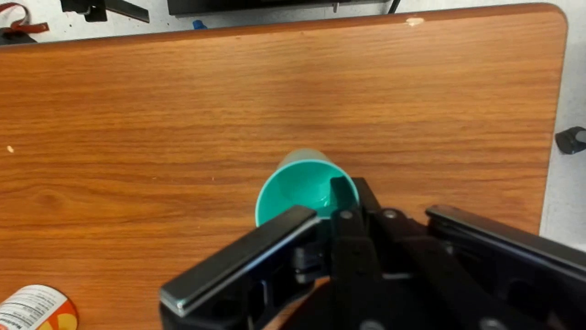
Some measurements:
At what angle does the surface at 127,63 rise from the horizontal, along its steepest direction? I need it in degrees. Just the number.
0

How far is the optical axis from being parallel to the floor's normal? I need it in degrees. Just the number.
16

